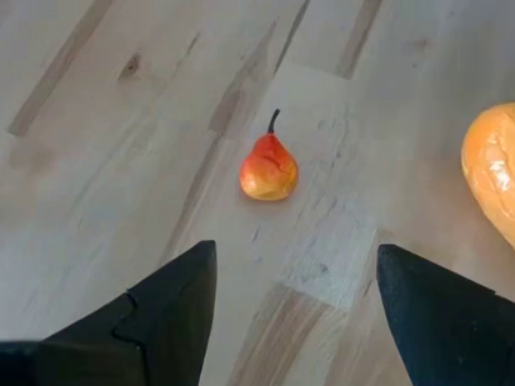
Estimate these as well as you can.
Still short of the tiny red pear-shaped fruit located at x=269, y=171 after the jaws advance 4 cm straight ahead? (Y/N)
Y

